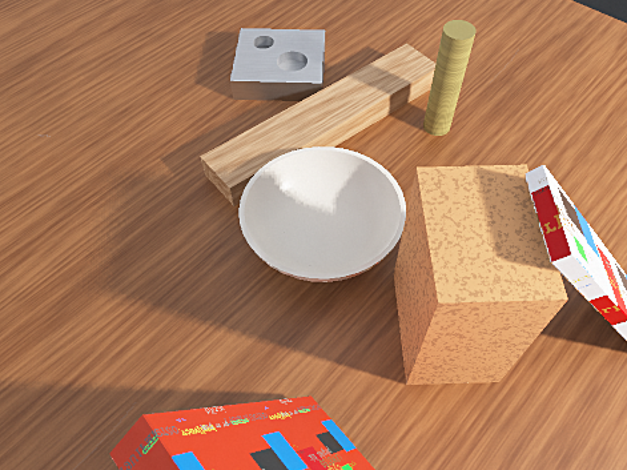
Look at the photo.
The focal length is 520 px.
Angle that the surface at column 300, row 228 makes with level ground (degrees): 0
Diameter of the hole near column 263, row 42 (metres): 0.016
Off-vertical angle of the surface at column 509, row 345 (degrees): 0
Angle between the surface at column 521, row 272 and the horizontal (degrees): 0
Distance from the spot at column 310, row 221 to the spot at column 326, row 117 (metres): 0.077
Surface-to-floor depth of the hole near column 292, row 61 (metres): 0.007
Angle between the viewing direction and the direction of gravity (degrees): 36
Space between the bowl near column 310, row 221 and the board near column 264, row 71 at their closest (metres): 0.072
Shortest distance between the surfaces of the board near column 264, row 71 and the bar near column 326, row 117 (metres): 0.007
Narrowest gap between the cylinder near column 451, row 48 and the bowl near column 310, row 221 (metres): 0.066
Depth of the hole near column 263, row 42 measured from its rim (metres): 0.008
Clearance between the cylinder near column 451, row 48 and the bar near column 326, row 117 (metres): 0.021
